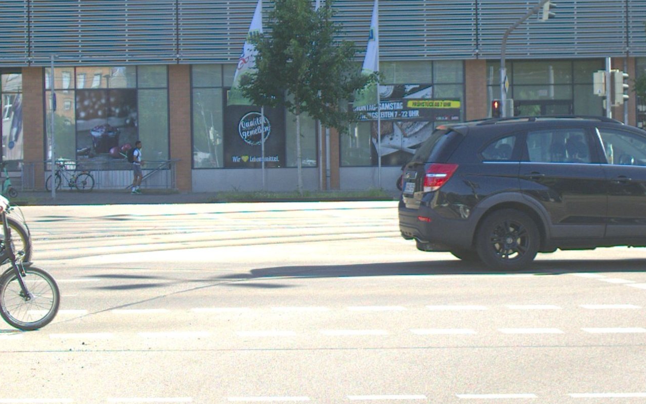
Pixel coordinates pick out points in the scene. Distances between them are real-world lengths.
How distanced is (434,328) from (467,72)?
4965 cm

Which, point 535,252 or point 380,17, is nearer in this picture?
point 535,252

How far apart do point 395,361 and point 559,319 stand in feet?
9.94

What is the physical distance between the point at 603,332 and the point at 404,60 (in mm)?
49614

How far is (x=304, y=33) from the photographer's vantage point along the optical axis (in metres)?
53.7

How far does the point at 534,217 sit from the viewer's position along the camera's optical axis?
63.8ft

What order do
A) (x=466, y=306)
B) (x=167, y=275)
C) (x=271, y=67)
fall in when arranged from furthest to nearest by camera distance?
(x=271, y=67), (x=167, y=275), (x=466, y=306)

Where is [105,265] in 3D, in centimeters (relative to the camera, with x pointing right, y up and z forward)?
(-255, -73, 2037)

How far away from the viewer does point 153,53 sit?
2457 inches

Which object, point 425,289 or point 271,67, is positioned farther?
point 271,67

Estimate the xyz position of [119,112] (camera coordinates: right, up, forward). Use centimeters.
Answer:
(-739, 323, 6306)

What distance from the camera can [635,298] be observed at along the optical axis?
16487mm

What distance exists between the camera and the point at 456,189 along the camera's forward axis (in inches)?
759

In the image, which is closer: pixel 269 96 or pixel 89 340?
pixel 89 340

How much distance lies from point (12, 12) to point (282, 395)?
53.5 m

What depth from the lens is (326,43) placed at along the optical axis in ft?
177

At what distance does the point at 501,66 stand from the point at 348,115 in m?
10.1

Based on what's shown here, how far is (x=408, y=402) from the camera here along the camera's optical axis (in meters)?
10.4

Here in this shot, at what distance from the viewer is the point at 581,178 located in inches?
763

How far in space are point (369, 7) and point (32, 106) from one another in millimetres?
13341

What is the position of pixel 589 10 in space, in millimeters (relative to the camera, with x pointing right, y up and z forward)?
(9510, 6781, 62427)

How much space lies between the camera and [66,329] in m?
13.7

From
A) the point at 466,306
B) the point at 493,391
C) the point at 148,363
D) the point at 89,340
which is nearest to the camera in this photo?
the point at 493,391
